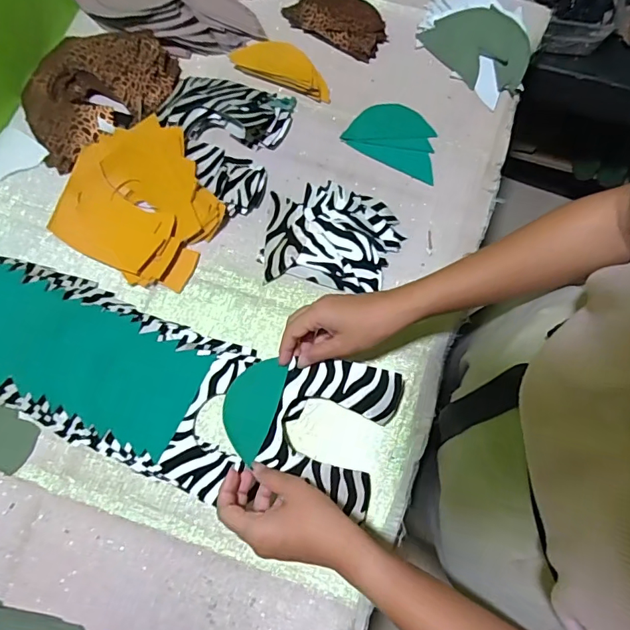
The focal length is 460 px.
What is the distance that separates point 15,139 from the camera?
1.907 ft

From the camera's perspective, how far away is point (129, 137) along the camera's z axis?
531 millimetres

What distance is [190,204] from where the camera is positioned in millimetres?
531

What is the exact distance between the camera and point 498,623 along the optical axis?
332 millimetres

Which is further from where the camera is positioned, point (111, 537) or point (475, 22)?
point (475, 22)

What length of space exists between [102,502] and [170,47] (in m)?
0.561

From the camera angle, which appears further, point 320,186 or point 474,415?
point 320,186

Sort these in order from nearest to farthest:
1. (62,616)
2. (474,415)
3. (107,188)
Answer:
(474,415) → (62,616) → (107,188)

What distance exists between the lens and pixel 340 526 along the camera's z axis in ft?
1.216

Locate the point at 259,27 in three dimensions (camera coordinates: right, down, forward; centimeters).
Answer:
(-7.6, -39.3, 61.6)

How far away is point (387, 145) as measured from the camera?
1.893 ft

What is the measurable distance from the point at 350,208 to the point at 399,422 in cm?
24.6

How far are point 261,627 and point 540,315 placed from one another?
1.261 feet

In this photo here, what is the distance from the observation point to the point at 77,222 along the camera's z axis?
535 mm

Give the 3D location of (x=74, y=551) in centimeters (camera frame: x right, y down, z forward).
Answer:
(-23.8, 23.3, 47.4)

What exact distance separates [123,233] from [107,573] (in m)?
0.358

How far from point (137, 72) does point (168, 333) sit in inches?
13.63

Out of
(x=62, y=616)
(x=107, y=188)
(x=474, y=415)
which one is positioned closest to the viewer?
(x=474, y=415)

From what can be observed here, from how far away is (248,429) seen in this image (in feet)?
1.497

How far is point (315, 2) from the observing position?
0.616 meters

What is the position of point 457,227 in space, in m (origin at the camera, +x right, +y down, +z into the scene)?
(0.170, -0.106, 0.547)

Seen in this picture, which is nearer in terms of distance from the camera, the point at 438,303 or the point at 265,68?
the point at 438,303

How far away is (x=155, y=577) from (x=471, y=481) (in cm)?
31.6
